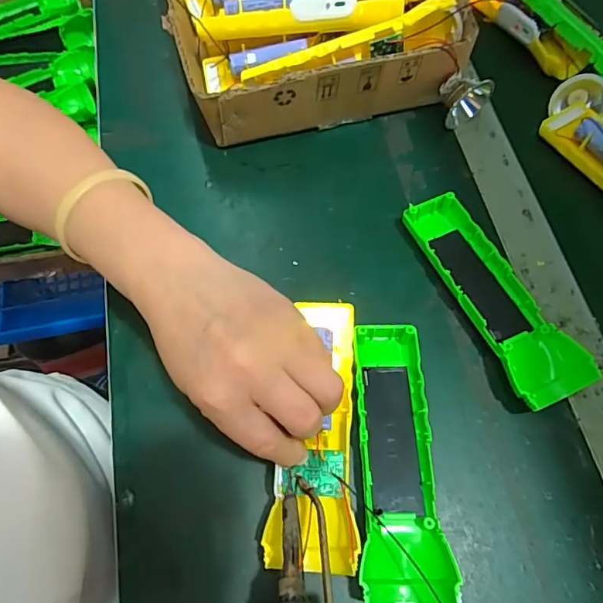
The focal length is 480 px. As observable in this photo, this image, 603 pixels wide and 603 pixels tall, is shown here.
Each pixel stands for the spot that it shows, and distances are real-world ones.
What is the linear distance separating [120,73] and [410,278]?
32.6 centimetres

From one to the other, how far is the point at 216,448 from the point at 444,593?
0.155 m

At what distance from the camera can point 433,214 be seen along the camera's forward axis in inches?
14.73

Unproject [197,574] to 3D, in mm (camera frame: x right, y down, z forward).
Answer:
(-62, 163, 277)

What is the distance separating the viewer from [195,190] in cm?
38.9

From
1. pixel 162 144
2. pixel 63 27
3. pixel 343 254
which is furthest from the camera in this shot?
pixel 63 27

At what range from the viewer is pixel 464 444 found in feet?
1.006

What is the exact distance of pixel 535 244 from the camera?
367 millimetres

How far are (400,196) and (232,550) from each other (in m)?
0.285

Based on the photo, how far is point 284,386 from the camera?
0.221 m

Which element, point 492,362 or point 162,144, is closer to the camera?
point 492,362

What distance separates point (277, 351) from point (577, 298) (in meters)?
0.242

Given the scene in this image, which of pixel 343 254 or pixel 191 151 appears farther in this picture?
pixel 191 151

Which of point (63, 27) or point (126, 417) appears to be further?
point (63, 27)

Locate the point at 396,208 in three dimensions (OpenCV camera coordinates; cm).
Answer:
(7.5, -7.3, 38.3)

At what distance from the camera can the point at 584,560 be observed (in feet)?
0.916

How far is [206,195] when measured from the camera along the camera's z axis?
38.8 centimetres

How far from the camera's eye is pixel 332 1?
37.2 centimetres

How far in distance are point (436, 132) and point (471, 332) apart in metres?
0.181

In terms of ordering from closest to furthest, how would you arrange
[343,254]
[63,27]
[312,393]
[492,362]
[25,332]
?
[312,393] < [492,362] < [343,254] < [25,332] < [63,27]

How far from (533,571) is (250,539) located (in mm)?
165

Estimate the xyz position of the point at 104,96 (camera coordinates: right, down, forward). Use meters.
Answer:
(-0.177, -0.185, 0.428)

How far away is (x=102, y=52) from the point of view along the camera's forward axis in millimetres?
458
